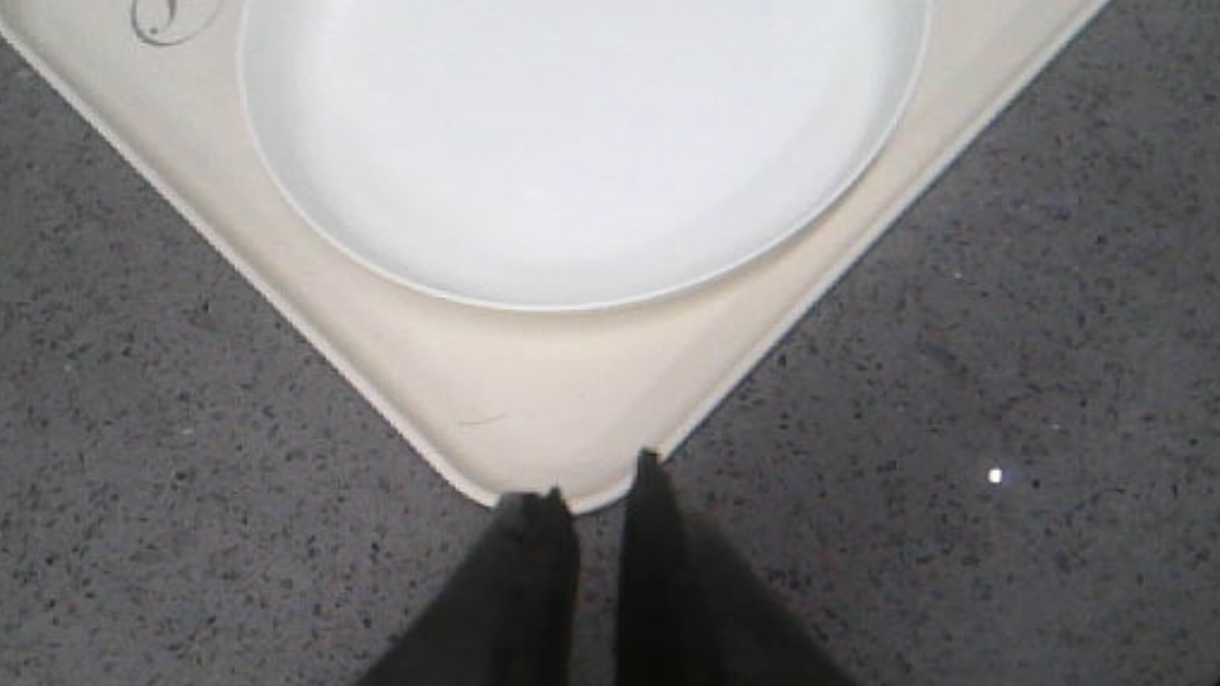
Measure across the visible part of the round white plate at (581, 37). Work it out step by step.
Physical span ≈ 18.2 cm
Opposite edges: (240, 46), (921, 46)
Apparent span = 921 - 240 = 681 px
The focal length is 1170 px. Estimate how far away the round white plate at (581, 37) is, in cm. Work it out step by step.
Depth = focal length · physical span / apparent span = 1170 · 18.2 / 681 = 31.3 cm
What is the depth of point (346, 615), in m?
0.271
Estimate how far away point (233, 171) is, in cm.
32.8
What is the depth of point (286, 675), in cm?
26.8
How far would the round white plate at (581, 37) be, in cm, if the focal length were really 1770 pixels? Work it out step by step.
Depth = focal length · physical span / apparent span = 1770 · 18.2 / 681 = 47.3 cm
